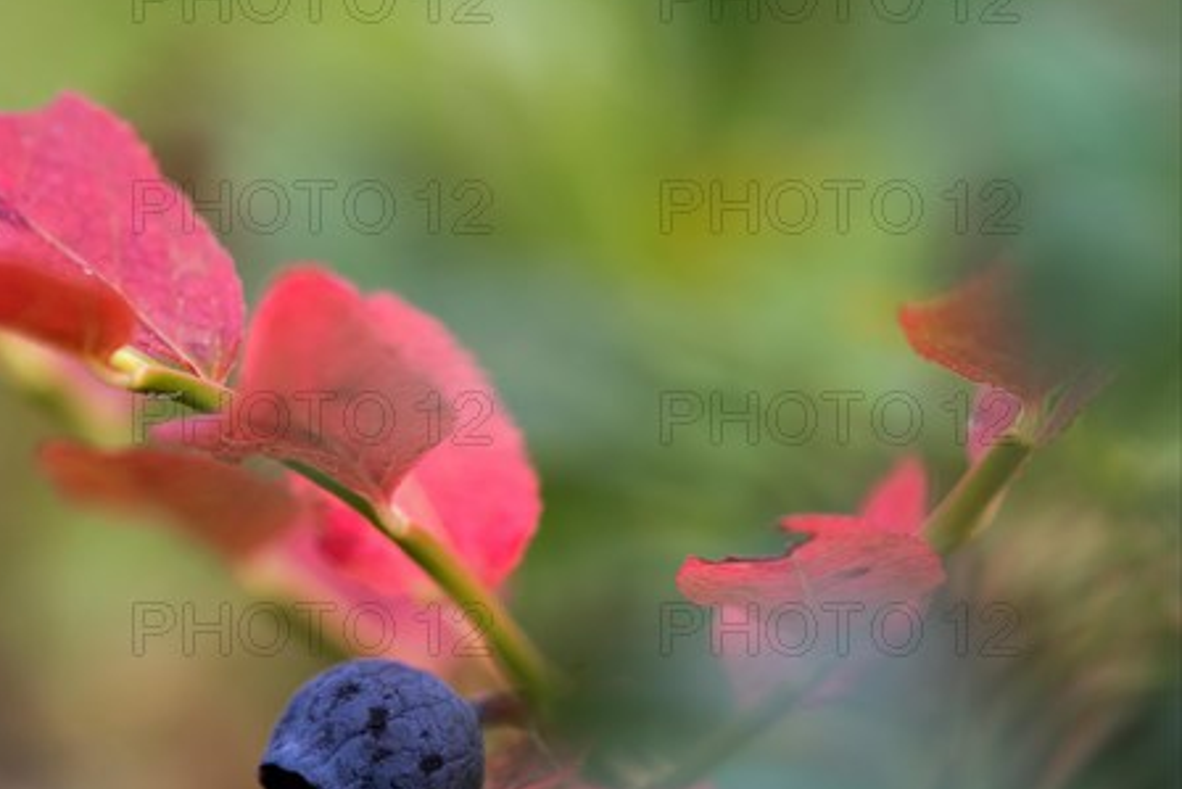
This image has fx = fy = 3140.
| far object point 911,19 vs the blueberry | point 911,19 |
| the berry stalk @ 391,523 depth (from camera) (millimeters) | 106 |
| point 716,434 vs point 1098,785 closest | point 1098,785 |
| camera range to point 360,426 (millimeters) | 102 |
